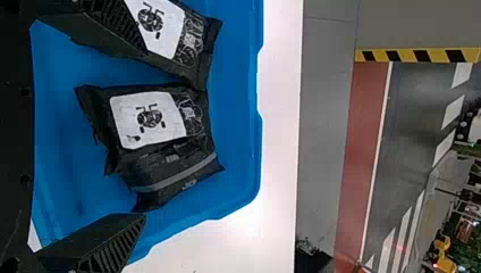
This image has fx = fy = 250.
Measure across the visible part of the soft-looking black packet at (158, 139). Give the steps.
Physical size ≈ 13.2 cm
Opposite edges: (138, 85), (178, 192)
Size in the image = √((178 - 138)² + (192 - 85)²) = 114 px
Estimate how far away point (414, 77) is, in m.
3.393
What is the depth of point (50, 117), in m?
0.232
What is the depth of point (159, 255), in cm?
35.0
